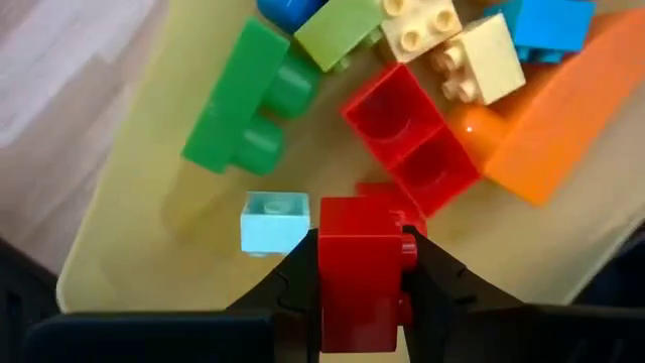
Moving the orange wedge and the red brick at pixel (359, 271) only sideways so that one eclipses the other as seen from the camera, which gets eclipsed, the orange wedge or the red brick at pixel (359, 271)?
The orange wedge.
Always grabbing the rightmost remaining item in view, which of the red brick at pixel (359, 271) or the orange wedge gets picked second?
The red brick.
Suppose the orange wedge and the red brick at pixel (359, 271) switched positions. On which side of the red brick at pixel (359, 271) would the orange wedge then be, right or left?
Left.
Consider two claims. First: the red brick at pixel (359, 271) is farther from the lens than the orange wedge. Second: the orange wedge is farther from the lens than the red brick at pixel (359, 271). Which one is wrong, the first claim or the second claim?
The first claim.
